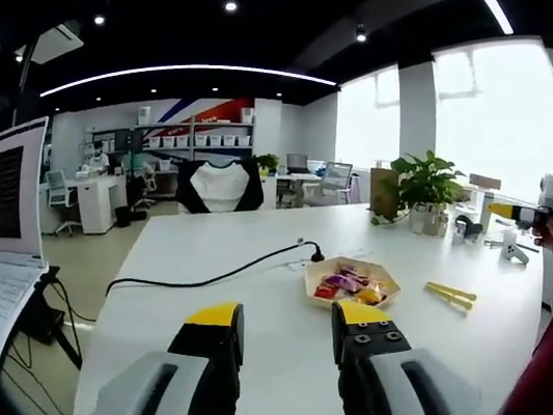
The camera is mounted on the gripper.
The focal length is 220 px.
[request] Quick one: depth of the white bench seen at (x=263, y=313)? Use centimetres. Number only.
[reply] 36.1
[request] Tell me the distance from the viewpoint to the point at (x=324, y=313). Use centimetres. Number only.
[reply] 36.1
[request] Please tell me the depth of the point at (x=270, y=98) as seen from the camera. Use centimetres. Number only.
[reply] 487.1
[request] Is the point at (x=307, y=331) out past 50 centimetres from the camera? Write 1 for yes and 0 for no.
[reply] 0
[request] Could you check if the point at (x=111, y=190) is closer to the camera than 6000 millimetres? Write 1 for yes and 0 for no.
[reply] 1
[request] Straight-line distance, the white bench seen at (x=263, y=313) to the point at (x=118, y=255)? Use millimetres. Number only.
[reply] 2361
